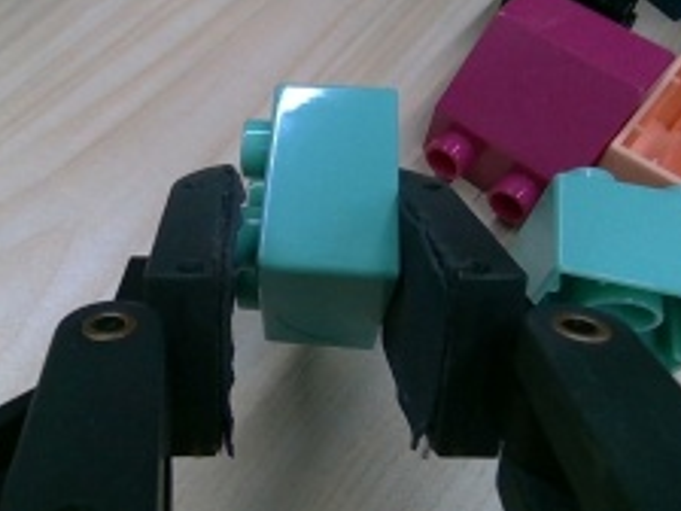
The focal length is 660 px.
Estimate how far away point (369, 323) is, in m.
0.099
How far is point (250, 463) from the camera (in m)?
0.119
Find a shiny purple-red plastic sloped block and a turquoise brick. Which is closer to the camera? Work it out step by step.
Shiny purple-red plastic sloped block: pixel (557, 74), depth ≈ 12.8 cm
Turquoise brick: pixel (320, 153), depth ≈ 10.3 cm
Comparison: 10.3 < 12.8
Closer: turquoise brick
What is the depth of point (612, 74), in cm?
12.3
